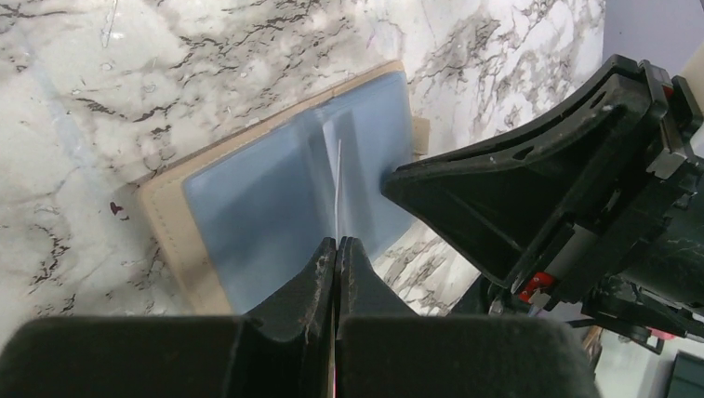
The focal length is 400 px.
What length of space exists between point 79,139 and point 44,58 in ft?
0.08

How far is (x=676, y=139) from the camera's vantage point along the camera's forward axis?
12.4 centimetres

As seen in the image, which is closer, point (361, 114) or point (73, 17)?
point (73, 17)

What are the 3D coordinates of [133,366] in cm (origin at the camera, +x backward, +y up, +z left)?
(-3.1, -1.3, 1.7)

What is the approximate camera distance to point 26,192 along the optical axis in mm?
121

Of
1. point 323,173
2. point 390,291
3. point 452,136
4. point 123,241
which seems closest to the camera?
point 390,291

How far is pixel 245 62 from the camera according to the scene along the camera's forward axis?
0.16 m

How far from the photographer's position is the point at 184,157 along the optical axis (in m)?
0.15

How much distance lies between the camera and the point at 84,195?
13.1 centimetres

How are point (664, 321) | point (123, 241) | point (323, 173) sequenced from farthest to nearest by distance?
point (664, 321), point (323, 173), point (123, 241)

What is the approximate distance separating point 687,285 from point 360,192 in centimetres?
14.3

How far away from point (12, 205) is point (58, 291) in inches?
1.22

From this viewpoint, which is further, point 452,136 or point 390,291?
point 452,136

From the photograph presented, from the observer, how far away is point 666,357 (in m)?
2.16

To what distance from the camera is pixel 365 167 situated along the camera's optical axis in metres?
0.21

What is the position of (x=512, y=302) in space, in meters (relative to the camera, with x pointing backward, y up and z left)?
(-0.412, -0.107, -0.167)

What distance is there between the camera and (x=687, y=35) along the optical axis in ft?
1.58

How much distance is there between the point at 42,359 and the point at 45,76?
0.12m

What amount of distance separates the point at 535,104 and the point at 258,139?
12.46 inches

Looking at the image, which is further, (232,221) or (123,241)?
(232,221)

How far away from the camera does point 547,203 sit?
167mm

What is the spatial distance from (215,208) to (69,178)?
4.8cm

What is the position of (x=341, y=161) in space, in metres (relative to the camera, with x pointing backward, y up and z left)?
(-0.199, 0.019, 0.005)
